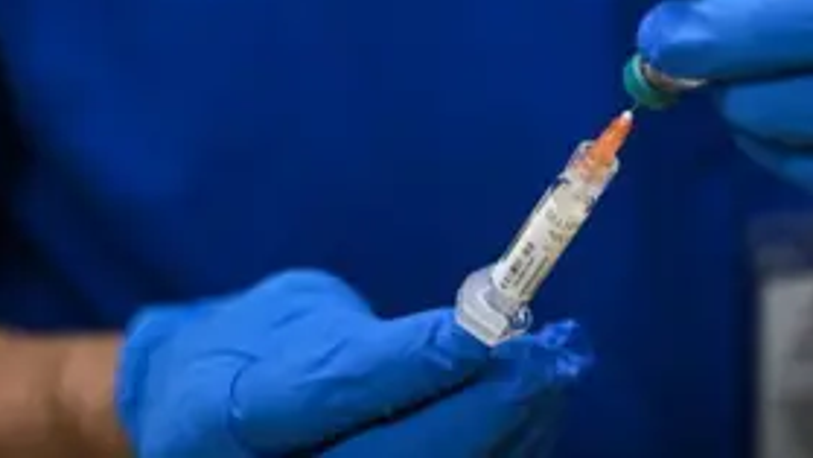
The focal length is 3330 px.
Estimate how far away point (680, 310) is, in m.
1.21
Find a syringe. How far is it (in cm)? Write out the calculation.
Location: (540, 240)
Opposite edges: (473, 334), (630, 112)
Span in the image = √((630 - 473)² + (334 - 112)²) = 272 px
True span ≈ 8.5 cm
Distance = focal length · true span / span in the image = 3330 · 8.5 / 272 = 104.1 cm
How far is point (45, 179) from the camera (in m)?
1.21
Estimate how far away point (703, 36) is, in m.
1.03
